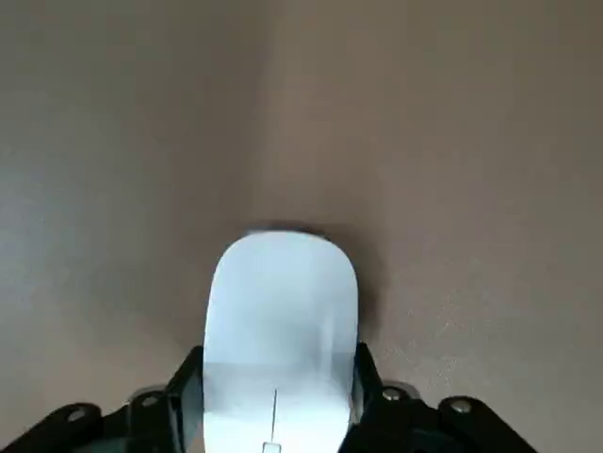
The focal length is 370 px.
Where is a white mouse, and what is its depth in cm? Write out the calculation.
Location: (281, 325)
Endpoints: (203, 342), (356, 342)
Size in the image = 356 - 203 = 153 px
True size: about 5.6 cm
Distance = focal length * true size / size in the image = 370 * 5.6 / 153 = 13.5 cm
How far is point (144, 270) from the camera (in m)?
0.153
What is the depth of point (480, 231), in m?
0.148
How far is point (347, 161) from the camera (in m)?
0.147
